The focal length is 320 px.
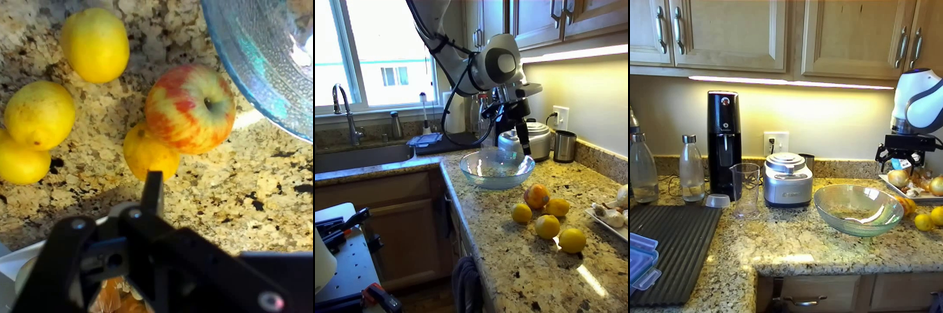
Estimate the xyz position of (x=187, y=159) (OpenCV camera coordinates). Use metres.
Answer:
(0.038, 0.003, 0.383)

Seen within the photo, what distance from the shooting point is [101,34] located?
10.25 inches

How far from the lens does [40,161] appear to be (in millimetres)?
362

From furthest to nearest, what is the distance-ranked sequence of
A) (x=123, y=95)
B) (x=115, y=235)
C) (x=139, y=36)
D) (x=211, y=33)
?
(x=123, y=95) > (x=139, y=36) > (x=211, y=33) > (x=115, y=235)

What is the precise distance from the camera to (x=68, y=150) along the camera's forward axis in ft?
1.307

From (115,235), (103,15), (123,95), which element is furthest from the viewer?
(123,95)

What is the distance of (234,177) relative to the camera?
1.284 feet

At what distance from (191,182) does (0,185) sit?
251mm

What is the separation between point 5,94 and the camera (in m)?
0.363

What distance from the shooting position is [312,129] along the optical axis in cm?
23.4

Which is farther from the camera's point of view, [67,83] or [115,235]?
[67,83]

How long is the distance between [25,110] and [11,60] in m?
0.071

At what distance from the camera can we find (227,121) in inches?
10.22

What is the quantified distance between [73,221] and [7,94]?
0.298 meters

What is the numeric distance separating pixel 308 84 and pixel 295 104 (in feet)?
0.139

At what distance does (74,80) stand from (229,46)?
188mm

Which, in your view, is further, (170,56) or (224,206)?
(224,206)

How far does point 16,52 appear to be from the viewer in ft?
1.094

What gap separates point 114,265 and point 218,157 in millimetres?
276

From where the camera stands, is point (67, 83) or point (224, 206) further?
point (224, 206)

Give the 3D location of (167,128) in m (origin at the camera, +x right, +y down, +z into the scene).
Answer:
(0.009, -0.022, 0.253)

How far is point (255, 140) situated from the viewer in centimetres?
35.7

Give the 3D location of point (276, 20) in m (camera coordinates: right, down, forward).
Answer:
(0.108, -0.123, 0.278)
